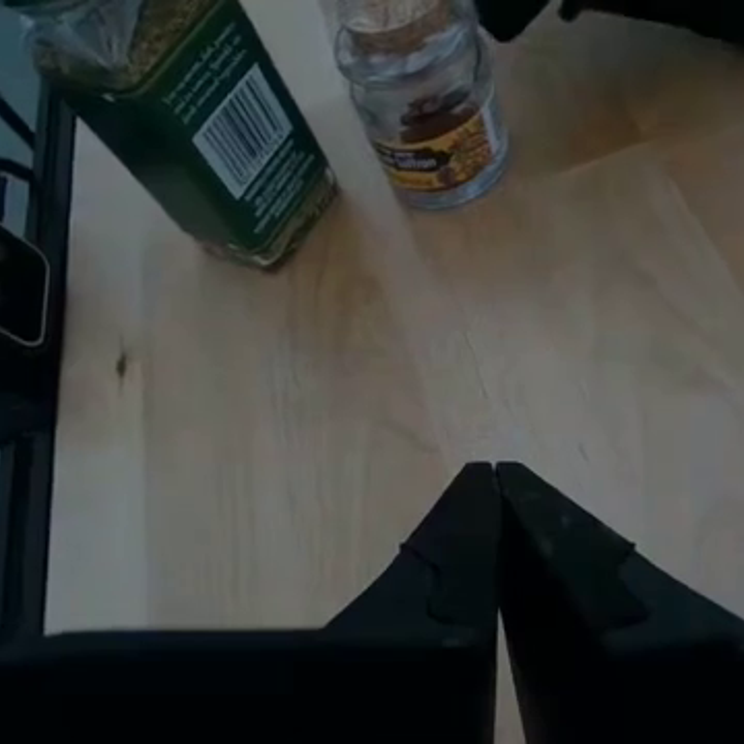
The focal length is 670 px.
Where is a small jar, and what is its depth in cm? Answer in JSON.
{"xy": [410, 44], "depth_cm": 17.0}
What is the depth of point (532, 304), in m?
0.186
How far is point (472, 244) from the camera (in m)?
0.201
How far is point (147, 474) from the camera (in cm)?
19.6
